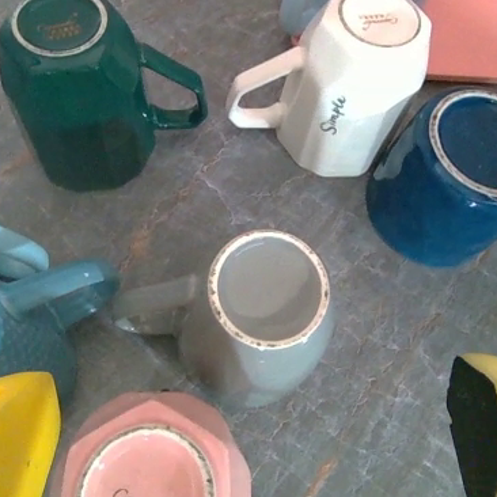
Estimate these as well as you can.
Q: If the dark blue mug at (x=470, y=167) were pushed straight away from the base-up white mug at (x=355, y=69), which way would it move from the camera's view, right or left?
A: right
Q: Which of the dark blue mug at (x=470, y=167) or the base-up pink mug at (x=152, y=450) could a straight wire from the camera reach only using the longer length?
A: the dark blue mug
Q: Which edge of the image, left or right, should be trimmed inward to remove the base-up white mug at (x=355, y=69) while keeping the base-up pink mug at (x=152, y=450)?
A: right
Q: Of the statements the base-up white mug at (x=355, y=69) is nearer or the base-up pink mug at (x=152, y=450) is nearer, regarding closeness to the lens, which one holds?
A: the base-up pink mug is nearer
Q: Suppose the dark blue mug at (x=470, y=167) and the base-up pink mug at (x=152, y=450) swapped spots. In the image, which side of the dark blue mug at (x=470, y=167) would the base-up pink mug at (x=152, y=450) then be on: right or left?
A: right
